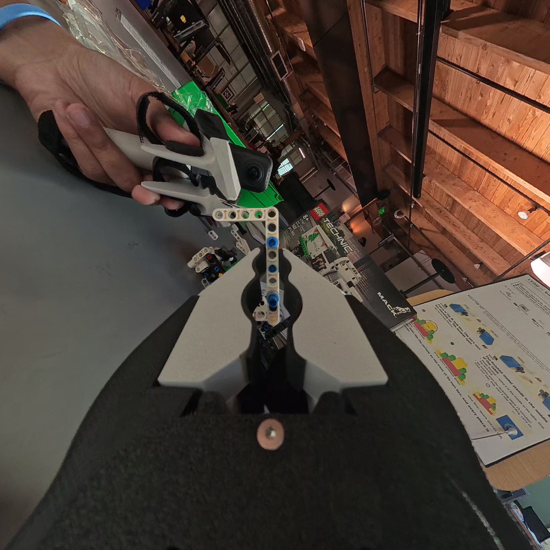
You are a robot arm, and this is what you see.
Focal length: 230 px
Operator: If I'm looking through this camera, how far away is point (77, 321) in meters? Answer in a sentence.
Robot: From the lens, point (77, 321) is about 0.13 meters away.
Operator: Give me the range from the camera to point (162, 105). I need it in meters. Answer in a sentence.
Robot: The camera's distance to point (162, 105) comes out to 0.18 meters.
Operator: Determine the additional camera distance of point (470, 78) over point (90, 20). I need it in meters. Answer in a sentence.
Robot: The camera's distance to point (470, 78) is greater than its distance to point (90, 20) by 2.57 meters.
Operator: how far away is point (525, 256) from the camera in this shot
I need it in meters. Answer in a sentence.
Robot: In this image, the depth of point (525, 256) is roughly 3.32 meters.
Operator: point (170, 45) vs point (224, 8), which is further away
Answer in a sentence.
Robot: Of point (170, 45) and point (224, 8), the one farther from the camera is point (224, 8).
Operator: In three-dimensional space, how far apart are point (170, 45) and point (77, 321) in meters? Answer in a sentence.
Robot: A string stretched from point (170, 45) to point (77, 321) would measure 3.66 meters.
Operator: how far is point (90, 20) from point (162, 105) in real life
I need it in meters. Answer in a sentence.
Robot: A straight line from point (162, 105) to point (90, 20) would be 0.39 meters long.
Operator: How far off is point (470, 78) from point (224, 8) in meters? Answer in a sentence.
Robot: The Euclidean distance from point (224, 8) to point (470, 78) measures 5.10 meters.
